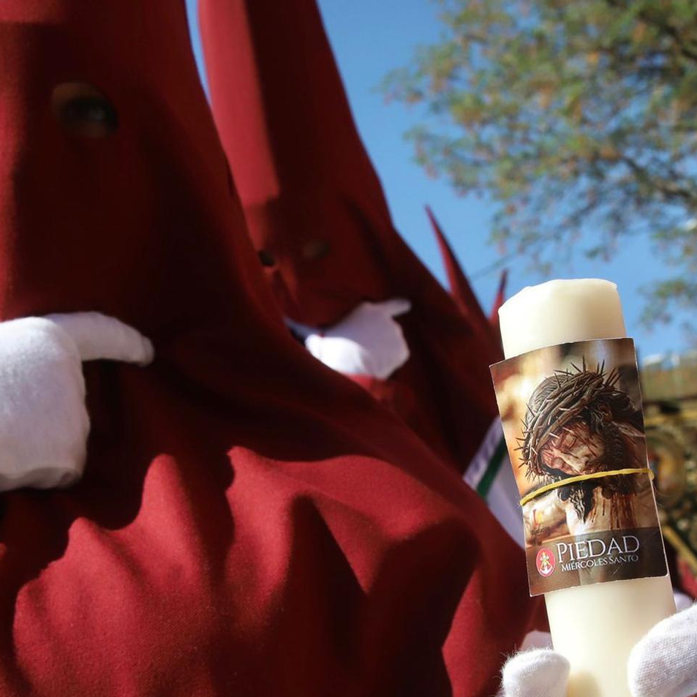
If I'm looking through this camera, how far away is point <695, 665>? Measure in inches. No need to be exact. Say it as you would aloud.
twenty-four inches
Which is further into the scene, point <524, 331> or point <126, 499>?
point <126, 499>
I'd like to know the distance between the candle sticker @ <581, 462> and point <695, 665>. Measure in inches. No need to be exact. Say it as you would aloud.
three inches
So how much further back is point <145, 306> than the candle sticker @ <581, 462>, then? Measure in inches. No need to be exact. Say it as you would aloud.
twelve inches
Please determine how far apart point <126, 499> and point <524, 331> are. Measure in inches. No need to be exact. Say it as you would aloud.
eleven inches
